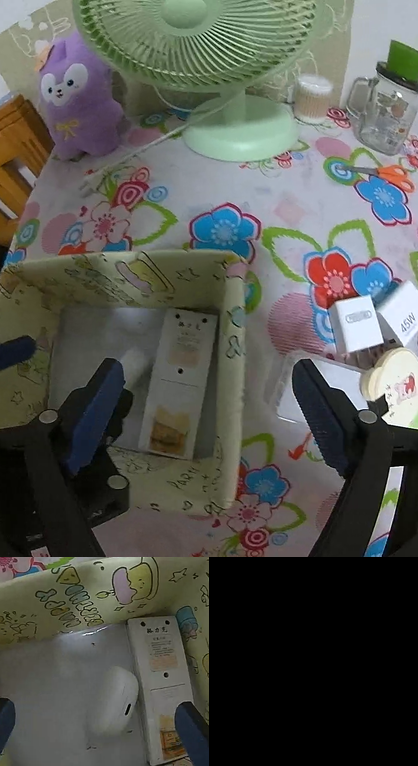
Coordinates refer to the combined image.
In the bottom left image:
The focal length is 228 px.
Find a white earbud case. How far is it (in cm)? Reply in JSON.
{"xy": [117, 701], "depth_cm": 16.8}
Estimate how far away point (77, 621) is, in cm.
16.4
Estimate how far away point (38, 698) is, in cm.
18.2
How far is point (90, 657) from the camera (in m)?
0.194
